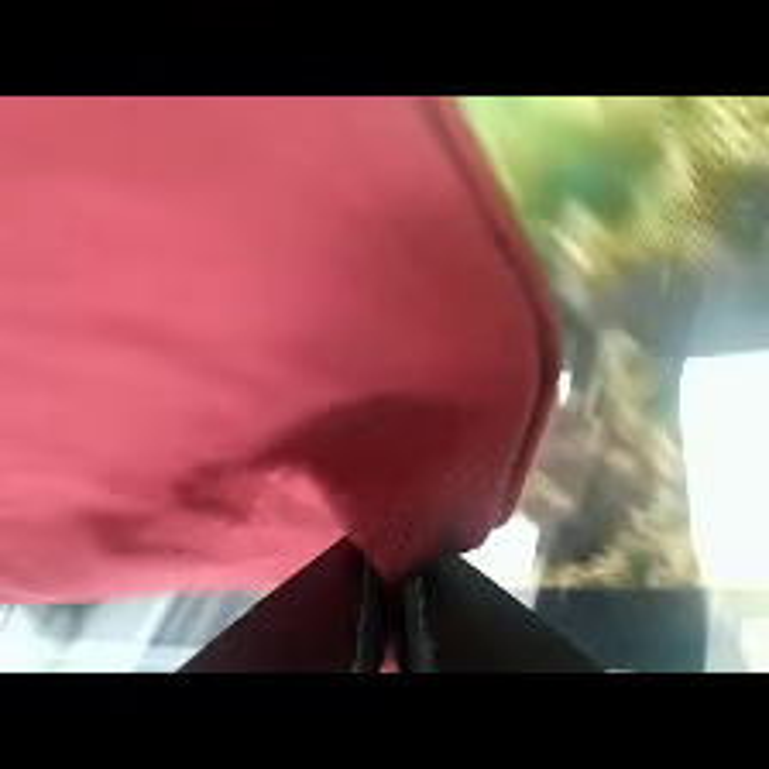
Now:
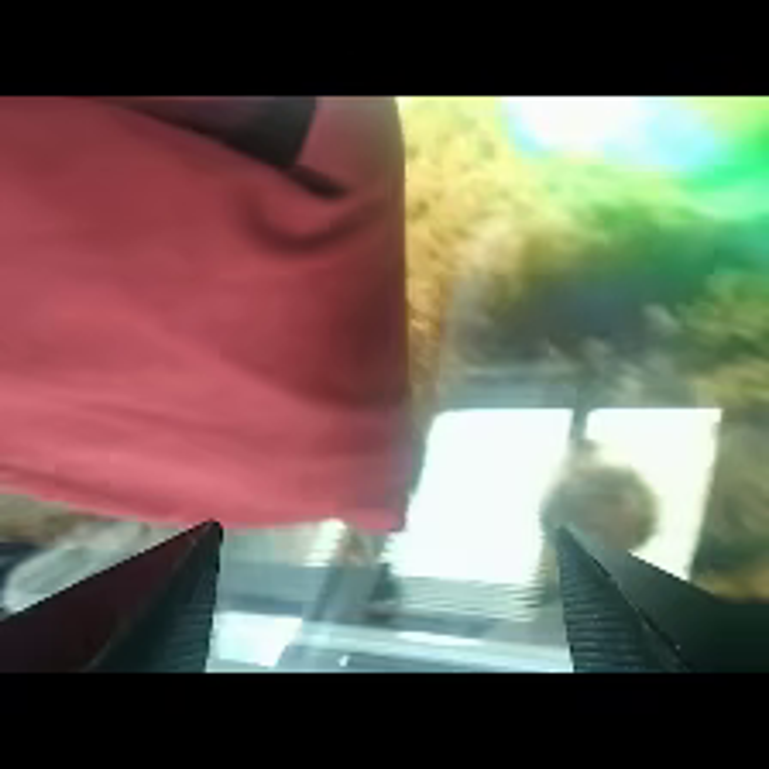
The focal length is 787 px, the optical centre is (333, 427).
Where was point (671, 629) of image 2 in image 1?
on the gripper
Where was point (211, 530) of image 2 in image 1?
on the gripper
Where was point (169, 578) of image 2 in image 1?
on the gripper
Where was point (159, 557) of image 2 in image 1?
on the gripper
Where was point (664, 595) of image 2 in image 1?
on the gripper
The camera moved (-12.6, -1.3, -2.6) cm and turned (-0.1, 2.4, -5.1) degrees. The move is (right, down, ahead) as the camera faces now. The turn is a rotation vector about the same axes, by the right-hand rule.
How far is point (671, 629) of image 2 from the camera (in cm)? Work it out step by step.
Same point in image 1: it moves with the camera, so can't triangulate
Estimated depth ≈ 11.5 cm
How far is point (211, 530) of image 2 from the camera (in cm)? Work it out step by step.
Same point in image 1: it moves with the camera, so can't triangulate
Estimated depth ≈ 16.1 cm
